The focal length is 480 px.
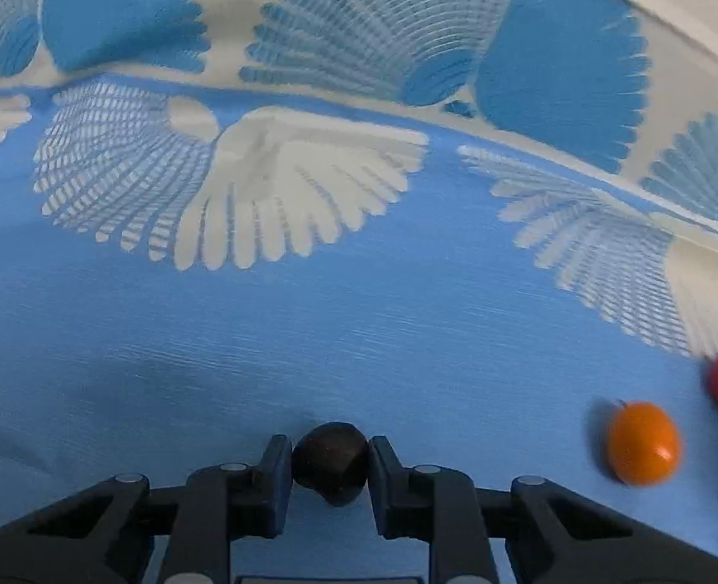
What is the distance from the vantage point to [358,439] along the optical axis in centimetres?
14.4

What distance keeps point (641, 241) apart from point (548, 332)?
12.7cm

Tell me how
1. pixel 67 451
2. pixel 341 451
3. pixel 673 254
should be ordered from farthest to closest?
pixel 673 254 → pixel 67 451 → pixel 341 451

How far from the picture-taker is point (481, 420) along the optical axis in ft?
0.649

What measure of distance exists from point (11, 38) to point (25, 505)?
311 millimetres

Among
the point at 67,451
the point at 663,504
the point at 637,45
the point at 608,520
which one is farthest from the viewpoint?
the point at 637,45

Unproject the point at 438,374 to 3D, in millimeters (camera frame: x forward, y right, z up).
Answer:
(207, 35, -36)

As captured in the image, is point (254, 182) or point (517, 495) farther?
point (254, 182)

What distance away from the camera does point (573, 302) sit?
0.246m

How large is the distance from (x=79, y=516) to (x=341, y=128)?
0.259 meters

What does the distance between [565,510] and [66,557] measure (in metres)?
0.090

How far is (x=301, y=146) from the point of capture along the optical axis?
0.270 m

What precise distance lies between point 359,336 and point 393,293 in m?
0.029

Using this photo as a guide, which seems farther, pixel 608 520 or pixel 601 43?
pixel 601 43

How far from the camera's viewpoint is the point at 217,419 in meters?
0.180

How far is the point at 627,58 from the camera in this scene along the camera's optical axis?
25.8cm

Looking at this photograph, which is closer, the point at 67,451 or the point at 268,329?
the point at 67,451

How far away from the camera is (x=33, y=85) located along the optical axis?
0.886 ft

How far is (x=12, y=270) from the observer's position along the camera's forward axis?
203 mm

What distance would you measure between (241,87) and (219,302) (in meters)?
0.156

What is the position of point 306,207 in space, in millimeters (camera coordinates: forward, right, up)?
(246, -27, 44)

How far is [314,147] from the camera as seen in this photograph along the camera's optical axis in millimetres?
270

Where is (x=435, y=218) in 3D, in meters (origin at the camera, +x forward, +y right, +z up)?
(0.259, 0.042, 0.041)
